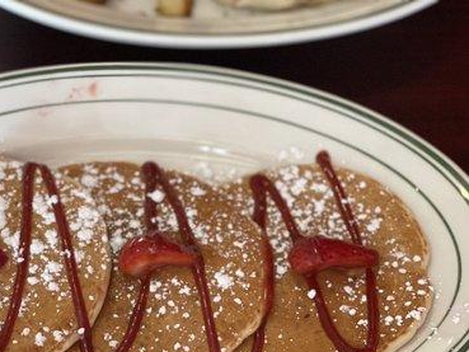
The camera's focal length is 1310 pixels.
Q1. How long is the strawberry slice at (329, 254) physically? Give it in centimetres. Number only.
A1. 4.0

